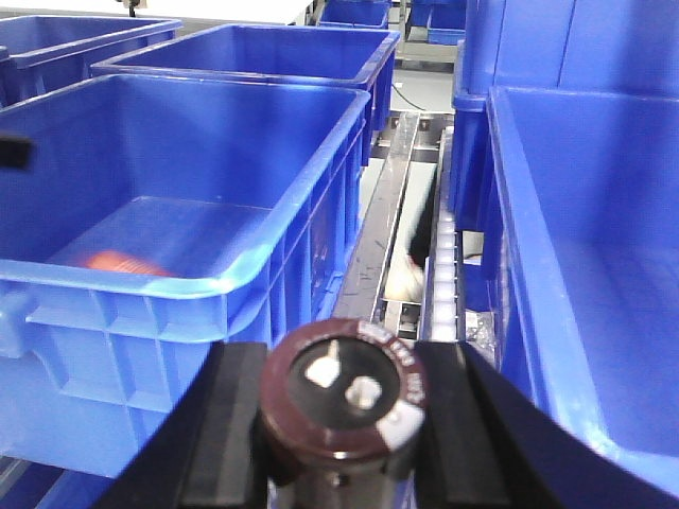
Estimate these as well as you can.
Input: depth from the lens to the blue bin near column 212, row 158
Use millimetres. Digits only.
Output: 645
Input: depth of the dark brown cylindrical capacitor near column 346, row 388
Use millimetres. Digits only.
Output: 86
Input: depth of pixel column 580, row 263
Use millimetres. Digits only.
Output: 571
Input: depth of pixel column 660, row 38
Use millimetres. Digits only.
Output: 520
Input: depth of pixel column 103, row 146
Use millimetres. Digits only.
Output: 608
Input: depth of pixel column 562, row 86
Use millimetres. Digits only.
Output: 555
